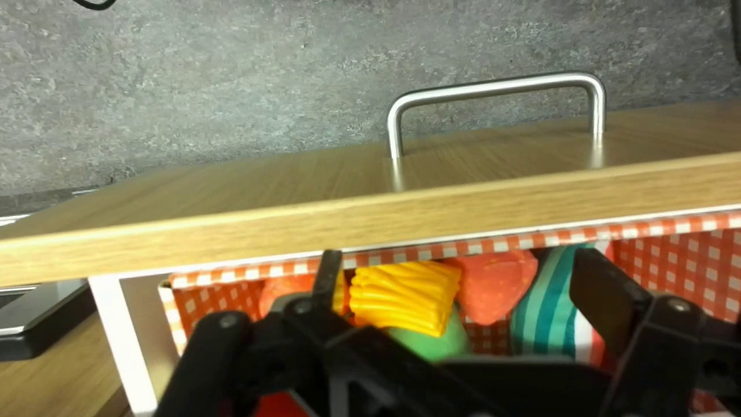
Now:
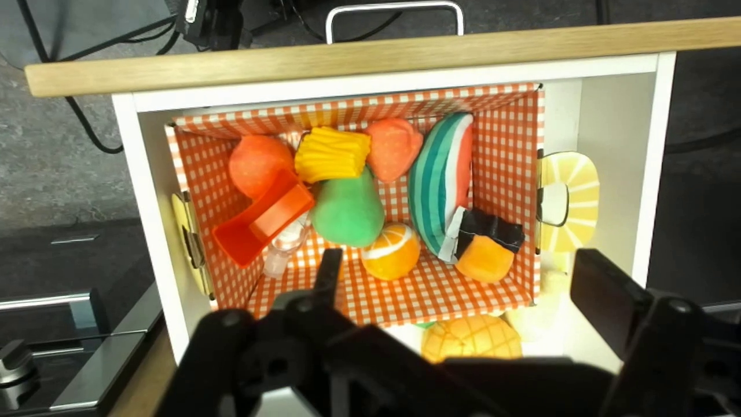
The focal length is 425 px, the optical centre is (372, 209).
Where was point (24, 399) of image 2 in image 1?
out of view
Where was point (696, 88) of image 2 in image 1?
out of view
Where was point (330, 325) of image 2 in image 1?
on the gripper
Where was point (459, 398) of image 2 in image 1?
on the gripper
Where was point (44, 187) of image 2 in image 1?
[77, 144]
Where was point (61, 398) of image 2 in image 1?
out of view
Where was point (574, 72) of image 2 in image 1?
out of view
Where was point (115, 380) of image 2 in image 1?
[64, 308]
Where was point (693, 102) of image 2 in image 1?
out of view
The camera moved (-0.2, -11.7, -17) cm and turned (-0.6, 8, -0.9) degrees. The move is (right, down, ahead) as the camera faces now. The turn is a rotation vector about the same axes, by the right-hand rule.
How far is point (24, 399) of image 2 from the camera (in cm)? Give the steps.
In image 1: out of view, so can't triangulate
Depth ≈ 44.4 cm
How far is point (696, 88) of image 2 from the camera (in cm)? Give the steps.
In image 1: out of view, so can't triangulate
Depth ≈ 116.8 cm
